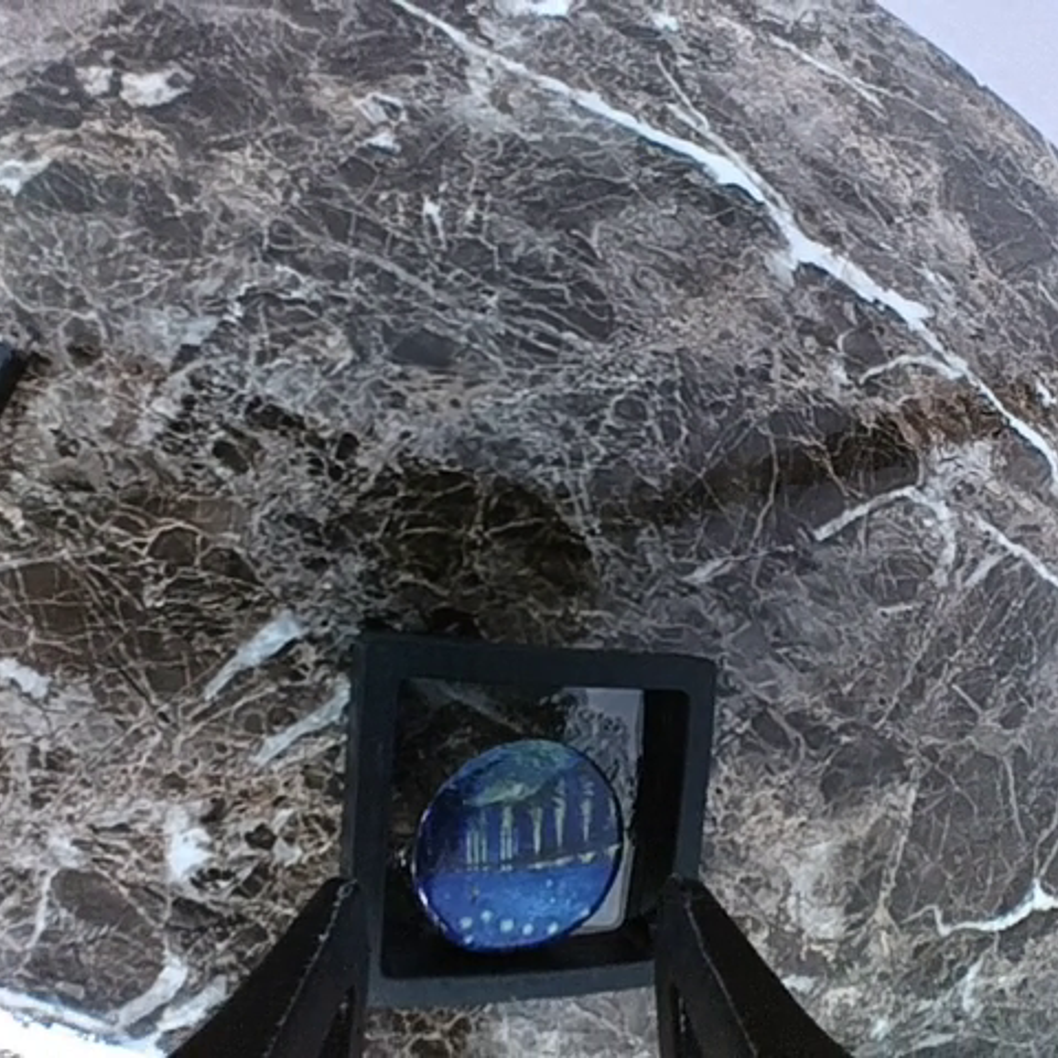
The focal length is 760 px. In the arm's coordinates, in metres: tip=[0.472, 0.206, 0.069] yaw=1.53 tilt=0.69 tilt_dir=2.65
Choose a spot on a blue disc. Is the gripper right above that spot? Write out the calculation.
Blue disc: pixel (519, 876)
Where the gripper would land: (451, 853)
Offset right in the picture ≈ 0.013 m
Offset up in the picture ≈ -0.005 m
Picture right, in the arm's axes = (cos(yaw), sin(yaw)) = (cos(1.53), sin(1.53)) = (0.041, 0.999)
Picture up, in the arm's axes = (-sin(yaw), cos(yaw)) = (-0.999, 0.041)
Move = offset right * picture right + offset up * picture up = 0.013 * (0.041, 0.999) + (-0.005) * (-0.999, 0.041) = (0.006, 0.013) m
Target = tip + move = (0.472, 0.206) + (0.006, 0.013) = (0.478, 0.219) m
Length of the move = sqrt(0.006^2 + 0.013^2) = 0.014 m
Lined up (within 0.02 m)? 0.014 < 0.02, so yes
